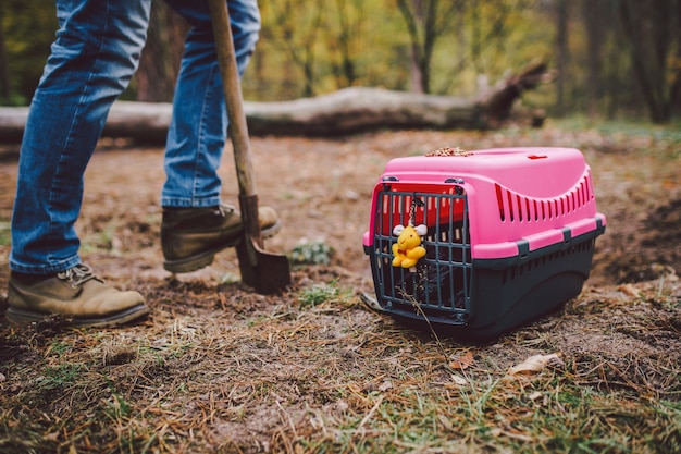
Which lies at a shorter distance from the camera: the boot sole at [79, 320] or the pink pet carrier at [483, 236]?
The pink pet carrier
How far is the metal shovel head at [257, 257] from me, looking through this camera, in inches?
53.7 inches
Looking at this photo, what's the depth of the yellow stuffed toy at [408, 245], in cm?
103.4 centimetres
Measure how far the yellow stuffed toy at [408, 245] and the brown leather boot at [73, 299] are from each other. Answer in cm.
65.4 centimetres
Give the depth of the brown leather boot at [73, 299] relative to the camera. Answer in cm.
119.2 centimetres
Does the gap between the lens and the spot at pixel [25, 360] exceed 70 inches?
Nope
